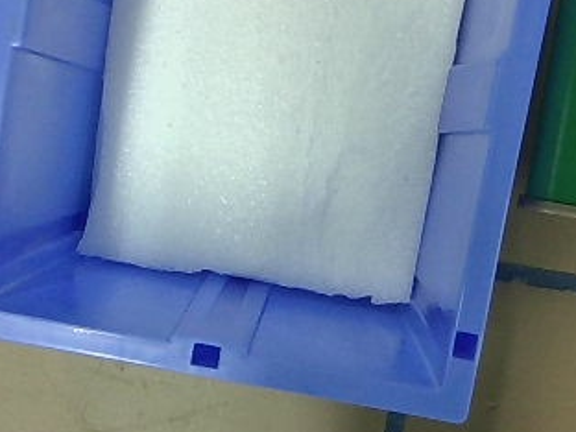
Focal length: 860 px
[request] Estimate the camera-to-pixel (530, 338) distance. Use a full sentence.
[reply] Pixel (530, 338) is at a depth of 458 millimetres.
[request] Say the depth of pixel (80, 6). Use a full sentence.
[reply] The estimated depth of pixel (80, 6) from the camera is 374 millimetres.
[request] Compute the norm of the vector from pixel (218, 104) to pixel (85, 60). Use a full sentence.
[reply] As the crow flies, pixel (218, 104) to pixel (85, 60) is 66 millimetres.
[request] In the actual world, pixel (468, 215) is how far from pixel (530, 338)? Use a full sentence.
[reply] A straight line from pixel (468, 215) to pixel (530, 338) would be 157 millimetres long.
